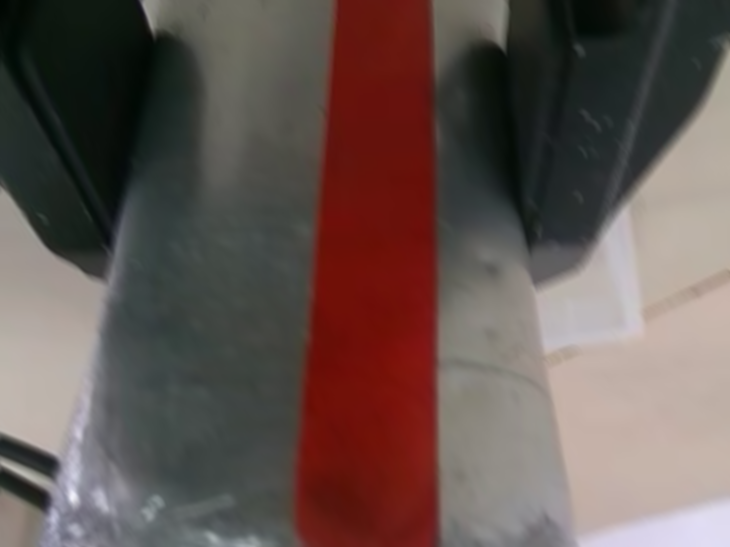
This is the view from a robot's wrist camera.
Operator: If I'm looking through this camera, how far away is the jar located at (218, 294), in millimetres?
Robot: 63 mm
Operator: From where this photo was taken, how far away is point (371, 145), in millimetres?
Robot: 69 mm
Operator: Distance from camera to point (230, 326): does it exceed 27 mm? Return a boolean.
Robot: true
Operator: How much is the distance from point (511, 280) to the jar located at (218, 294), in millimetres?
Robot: 26 mm
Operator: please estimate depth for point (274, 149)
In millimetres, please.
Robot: 69 mm
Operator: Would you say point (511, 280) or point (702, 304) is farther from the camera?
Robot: point (702, 304)
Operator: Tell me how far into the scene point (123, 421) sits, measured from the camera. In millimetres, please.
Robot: 62 mm
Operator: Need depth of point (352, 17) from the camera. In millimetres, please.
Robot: 76 mm
